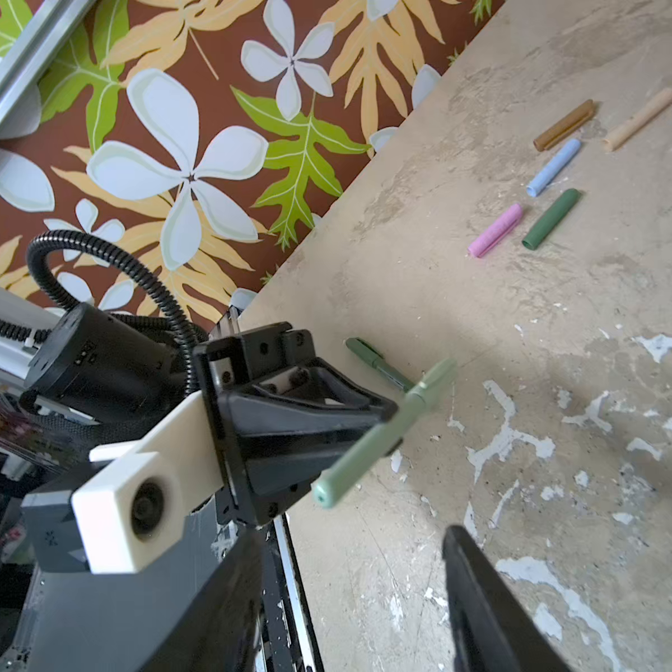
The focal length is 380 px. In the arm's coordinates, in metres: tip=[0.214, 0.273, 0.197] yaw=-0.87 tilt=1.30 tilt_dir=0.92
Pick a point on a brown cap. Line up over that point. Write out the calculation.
Brown cap: at (564, 125)
Spot straight below the gripper: (560, 636)
Gap right in the image ≈ 0.152 m
Gap up in the image ≈ 0.365 m
Image right, in the arm's axes = (cos(yaw), sin(yaw)) = (cos(-0.87), sin(-0.87)) = (0.645, -0.764)
Image up, in the arm's axes = (-sin(yaw), cos(yaw)) = (0.764, 0.645)
Move = gap right × image right + gap up × image up = 0.152 × (0.645, -0.764) + 0.365 × (0.764, 0.645) = (0.377, 0.119) m
Target = tip + move = (0.214, 0.273) + (0.377, 0.119) = (0.591, 0.392) m
Length of the move = √(0.377² + 0.119²) = 0.395 m
Lined up to begin with (within 0.02 m)? 0.395 ≥ 0.02, so no
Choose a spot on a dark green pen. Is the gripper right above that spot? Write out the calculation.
Dark green pen: at (379, 363)
Spot straight below the gripper: (560, 636)
Gap right in the image ≈ -0.089 m
Gap up in the image ≈ 0.211 m
Image right, in the arm's axes = (cos(yaw), sin(yaw)) = (cos(-0.87), sin(-0.87)) = (0.645, -0.764)
Image up, in the arm's axes = (-sin(yaw), cos(yaw)) = (0.764, 0.645)
Move = gap right × image right + gap up × image up = -0.089 × (0.645, -0.764) + 0.211 × (0.764, 0.645) = (0.104, 0.204) m
Target = tip + move = (0.214, 0.273) + (0.104, 0.204) = (0.318, 0.477) m
Length of the move = √(0.104² + 0.204²) = 0.229 m
Lined up (within 0.02 m)? 0.229 ≥ 0.02, so no
